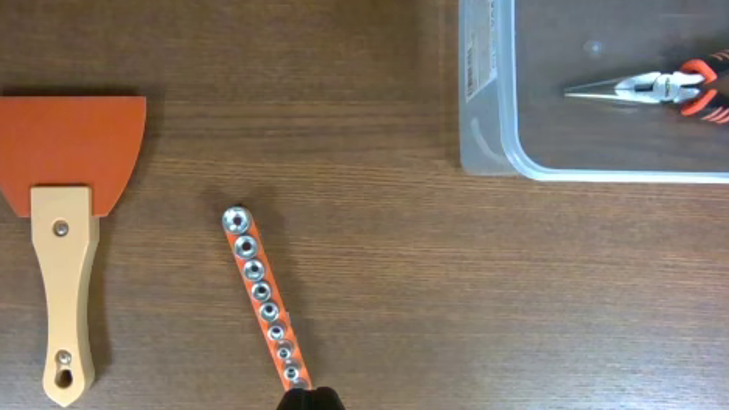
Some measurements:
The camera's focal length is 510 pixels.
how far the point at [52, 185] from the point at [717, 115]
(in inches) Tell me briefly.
approx 15.9 inches
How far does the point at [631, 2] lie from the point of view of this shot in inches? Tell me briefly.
Its depth is about 13.5 inches.
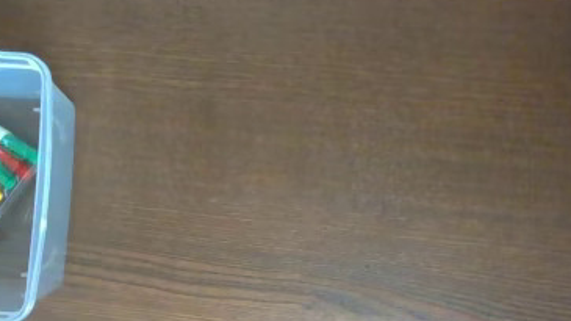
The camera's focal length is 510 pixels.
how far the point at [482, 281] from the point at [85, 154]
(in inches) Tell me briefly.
approx 13.8 inches
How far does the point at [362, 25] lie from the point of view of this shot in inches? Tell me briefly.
Its depth is about 18.0 inches.
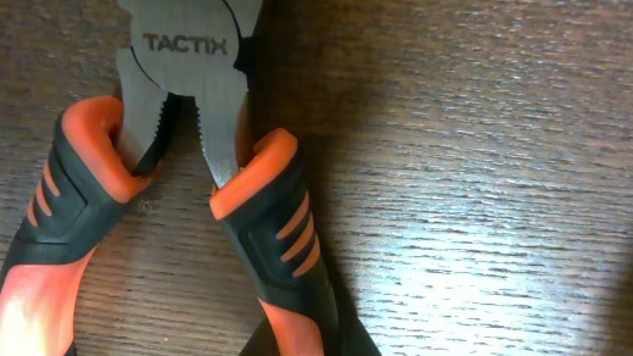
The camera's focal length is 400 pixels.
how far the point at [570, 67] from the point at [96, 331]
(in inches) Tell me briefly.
approx 4.8 inches
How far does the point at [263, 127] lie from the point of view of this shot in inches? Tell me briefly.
Its depth is about 3.0 inches.
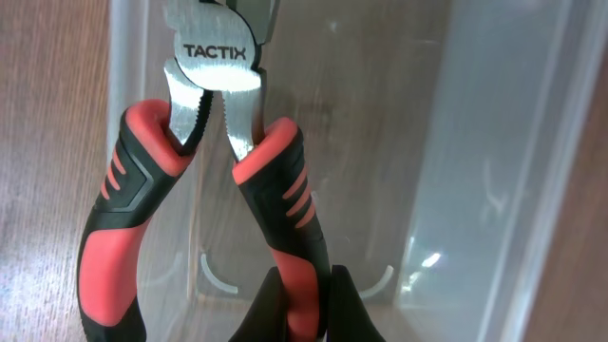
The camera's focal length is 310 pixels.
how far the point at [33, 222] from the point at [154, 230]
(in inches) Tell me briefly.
approx 3.1 inches
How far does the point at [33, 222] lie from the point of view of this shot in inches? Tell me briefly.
Its depth is about 8.1 inches.
